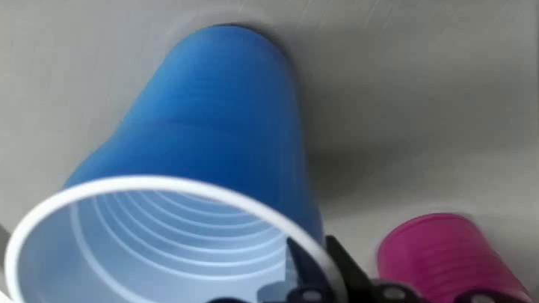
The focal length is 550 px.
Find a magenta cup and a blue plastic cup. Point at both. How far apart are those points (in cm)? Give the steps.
Magenta cup: pixel (437, 256), depth ≈ 26.8 cm
Blue plastic cup: pixel (155, 239), depth ≈ 20.8 cm
Gap across the image ≈ 13.2 cm
Depth gap = 26.8 − 20.8 = 6.0 cm
Distance = √(gap across the image² + depth gap²) = √(13.2² + 6.0²) = 14.5 cm
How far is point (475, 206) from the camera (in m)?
0.290
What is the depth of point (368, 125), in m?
0.252
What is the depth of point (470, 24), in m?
0.222
